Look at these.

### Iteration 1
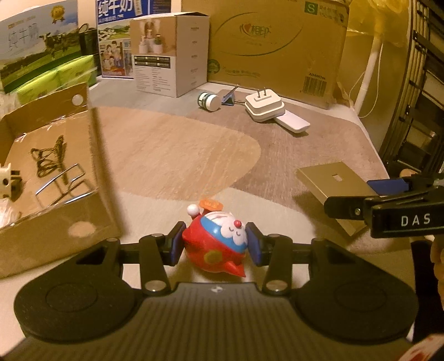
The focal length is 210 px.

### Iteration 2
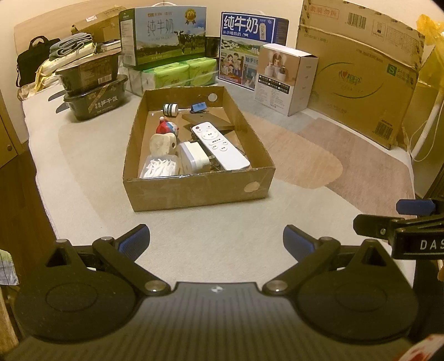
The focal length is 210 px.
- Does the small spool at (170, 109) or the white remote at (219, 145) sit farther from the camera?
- The small spool.
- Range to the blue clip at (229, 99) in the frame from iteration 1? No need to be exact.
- ~39 cm.
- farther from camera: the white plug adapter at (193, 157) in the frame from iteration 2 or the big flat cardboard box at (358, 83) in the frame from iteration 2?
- The big flat cardboard box.
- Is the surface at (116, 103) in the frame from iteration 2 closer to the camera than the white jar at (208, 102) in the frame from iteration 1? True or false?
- False.
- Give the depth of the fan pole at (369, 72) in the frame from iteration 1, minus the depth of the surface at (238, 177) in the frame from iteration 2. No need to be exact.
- 35 cm.
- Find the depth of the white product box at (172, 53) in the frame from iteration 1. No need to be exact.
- ~35 cm.
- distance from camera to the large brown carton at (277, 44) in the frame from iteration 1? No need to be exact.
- ~38 cm.
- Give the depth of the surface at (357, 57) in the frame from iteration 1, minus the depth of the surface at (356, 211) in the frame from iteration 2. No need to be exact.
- 36 cm.
